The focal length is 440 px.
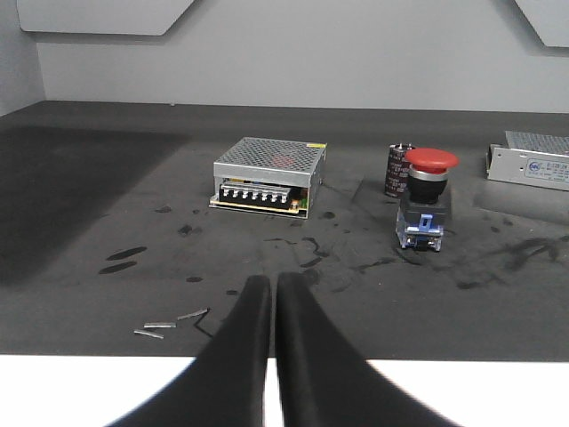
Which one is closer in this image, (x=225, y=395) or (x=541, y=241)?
(x=225, y=395)

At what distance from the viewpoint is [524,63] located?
88.4 cm

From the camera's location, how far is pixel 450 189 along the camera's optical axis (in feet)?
1.604

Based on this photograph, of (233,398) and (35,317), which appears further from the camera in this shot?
(35,317)

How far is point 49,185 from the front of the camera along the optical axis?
47.2cm

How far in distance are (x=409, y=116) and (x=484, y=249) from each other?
20.92 inches

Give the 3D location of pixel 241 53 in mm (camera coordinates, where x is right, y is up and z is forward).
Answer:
(-62, 279, 872)

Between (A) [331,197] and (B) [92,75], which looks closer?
(A) [331,197]

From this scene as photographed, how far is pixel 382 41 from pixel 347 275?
2.194 feet

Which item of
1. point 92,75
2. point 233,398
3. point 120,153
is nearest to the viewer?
point 233,398

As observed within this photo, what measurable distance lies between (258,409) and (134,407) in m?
0.141

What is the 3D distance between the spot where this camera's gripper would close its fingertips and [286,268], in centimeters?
20.8

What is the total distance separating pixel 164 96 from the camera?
2.985 feet

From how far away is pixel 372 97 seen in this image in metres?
0.911

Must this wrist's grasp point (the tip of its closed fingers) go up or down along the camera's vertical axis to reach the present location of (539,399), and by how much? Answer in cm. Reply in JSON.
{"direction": "down", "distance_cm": 5.8}

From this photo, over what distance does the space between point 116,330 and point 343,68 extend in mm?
746

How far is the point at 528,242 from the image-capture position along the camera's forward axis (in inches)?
14.85

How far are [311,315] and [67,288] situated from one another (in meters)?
0.254

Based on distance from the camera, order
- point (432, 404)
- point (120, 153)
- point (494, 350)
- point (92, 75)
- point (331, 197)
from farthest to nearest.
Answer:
point (92, 75) → point (120, 153) → point (331, 197) → point (494, 350) → point (432, 404)

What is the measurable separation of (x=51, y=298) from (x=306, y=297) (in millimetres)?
245

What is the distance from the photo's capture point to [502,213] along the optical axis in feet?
1.423

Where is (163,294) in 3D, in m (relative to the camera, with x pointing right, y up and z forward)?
(-0.073, -0.066, 0.294)

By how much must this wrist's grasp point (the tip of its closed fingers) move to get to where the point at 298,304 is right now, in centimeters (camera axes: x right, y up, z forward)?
(0.5, 0.6, -2.3)

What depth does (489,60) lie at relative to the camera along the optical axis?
88.0 cm

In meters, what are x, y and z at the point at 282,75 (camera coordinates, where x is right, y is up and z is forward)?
(0.019, 0.242, 0.890)

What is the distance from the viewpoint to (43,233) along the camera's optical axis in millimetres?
371

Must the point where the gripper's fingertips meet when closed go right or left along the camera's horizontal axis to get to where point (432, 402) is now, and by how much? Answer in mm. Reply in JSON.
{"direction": "right", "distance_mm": 66}
